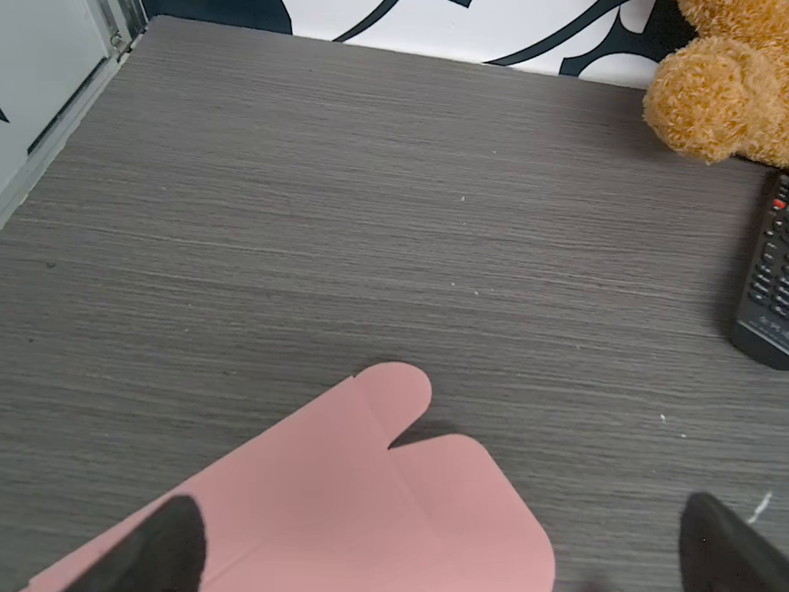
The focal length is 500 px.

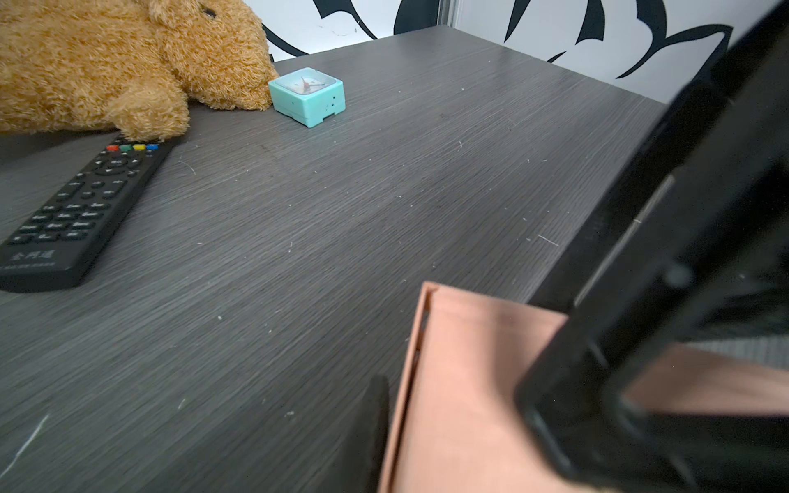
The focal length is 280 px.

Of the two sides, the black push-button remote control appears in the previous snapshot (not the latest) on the right.
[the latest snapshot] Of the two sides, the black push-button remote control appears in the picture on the left.
